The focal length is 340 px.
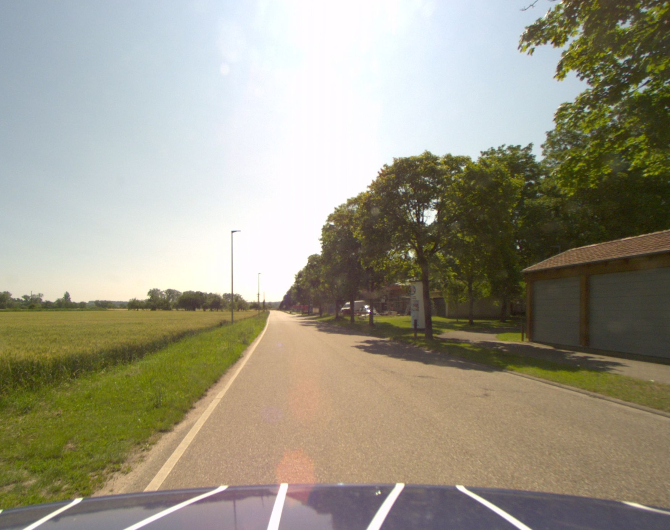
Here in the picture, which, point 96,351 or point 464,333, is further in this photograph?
point 464,333

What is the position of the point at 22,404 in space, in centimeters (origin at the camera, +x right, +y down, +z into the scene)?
(-491, 215, 447)

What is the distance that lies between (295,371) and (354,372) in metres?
1.51

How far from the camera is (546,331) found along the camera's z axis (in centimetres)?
1557

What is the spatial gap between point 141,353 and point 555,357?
538 inches

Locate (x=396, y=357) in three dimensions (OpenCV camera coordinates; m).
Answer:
(1.99, 3.17, 11.83)

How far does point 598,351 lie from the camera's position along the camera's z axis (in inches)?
517

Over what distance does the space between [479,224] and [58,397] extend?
48.5ft

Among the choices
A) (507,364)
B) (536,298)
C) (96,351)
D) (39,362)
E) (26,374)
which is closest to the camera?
(26,374)

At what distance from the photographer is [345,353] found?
1208 cm

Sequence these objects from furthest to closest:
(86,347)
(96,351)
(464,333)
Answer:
1. (464,333)
2. (86,347)
3. (96,351)

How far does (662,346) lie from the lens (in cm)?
1124

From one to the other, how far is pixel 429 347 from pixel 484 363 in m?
3.75

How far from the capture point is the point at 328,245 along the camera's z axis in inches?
1154

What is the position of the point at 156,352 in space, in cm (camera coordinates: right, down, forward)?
(-616, 294, 1068)

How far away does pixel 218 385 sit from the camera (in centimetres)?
677

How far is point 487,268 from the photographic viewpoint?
16606 millimetres

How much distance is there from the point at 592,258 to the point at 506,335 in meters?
7.39

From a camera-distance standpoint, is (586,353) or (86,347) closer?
(86,347)

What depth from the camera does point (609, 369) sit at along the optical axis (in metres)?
10.4

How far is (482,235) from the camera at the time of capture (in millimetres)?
15087

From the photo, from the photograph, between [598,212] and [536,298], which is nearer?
[536,298]

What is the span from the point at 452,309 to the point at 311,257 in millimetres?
19941
